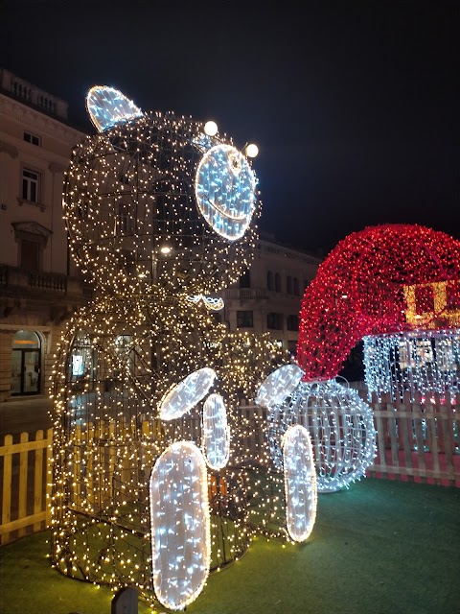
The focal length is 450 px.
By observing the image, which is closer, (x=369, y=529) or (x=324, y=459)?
(x=369, y=529)

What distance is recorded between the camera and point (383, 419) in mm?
7000

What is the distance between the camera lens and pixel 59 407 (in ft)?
13.2

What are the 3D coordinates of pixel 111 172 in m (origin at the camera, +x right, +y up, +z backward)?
(-1.12, 1.28, -4.28)

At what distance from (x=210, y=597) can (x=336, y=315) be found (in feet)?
19.3

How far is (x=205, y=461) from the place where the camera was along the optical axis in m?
3.53

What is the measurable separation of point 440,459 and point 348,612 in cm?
384

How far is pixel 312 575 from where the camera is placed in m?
3.76

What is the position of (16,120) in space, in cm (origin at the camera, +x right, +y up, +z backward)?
(-881, 770, -1864)

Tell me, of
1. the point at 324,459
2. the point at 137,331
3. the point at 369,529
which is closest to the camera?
the point at 137,331

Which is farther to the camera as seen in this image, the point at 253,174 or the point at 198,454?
the point at 253,174

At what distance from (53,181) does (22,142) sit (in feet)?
6.99

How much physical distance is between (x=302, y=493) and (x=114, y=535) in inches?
68.3

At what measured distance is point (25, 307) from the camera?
736 inches

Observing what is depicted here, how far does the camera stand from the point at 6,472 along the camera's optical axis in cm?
455

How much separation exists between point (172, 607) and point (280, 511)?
2450 millimetres

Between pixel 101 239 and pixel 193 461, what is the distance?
6.53 feet

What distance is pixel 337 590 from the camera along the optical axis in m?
3.51

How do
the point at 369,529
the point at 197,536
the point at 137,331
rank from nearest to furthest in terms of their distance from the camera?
the point at 197,536
the point at 137,331
the point at 369,529

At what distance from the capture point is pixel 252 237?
4.22 meters

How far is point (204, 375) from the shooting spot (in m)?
3.14

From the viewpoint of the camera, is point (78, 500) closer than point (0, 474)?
Yes

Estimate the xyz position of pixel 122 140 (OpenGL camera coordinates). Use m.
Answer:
(-0.94, 1.45, -3.93)
